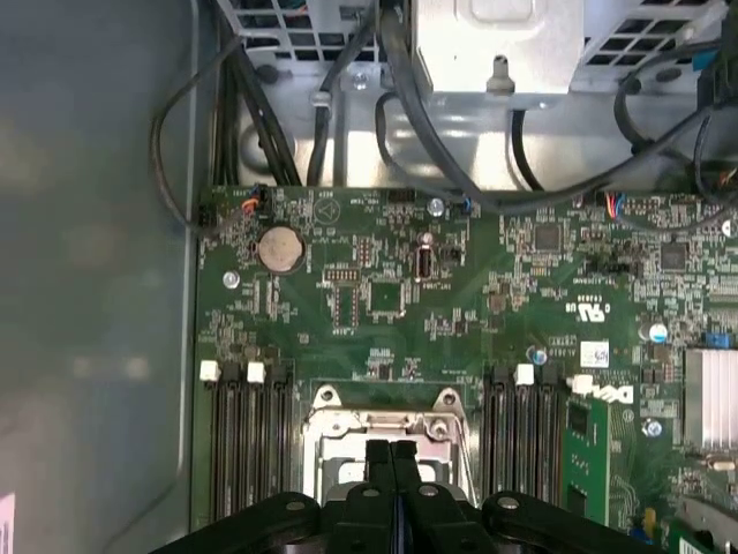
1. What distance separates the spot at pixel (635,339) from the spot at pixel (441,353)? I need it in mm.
90 millimeters
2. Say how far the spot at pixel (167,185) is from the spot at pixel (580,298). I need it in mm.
185 millimeters
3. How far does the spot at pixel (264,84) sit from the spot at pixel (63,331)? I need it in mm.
160 millimeters
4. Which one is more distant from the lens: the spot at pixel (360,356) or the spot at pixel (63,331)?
The spot at pixel (360,356)
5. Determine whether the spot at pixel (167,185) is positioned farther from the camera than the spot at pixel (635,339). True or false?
False
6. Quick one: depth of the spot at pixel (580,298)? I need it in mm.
209 millimeters
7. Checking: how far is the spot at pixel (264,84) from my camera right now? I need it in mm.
232 millimeters
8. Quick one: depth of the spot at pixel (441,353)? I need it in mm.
210 millimeters
